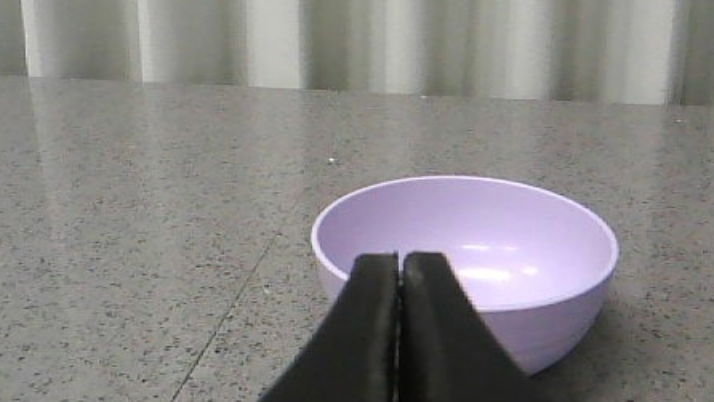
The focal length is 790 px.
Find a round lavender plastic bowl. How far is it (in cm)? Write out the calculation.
Location: (533, 257)
Endpoints: (331, 204), (601, 306)
Size in the image = sqrt((601 - 331)**2 + (306 - 204)**2) = 289 px
Real size ~ 13.2 cm
Distance from the camera = focal length * real size / size in the image = 790 * 13.2 / 289 = 36.1 cm
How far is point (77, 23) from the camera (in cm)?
83.9
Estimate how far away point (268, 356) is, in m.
0.355
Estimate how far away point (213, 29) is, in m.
0.836
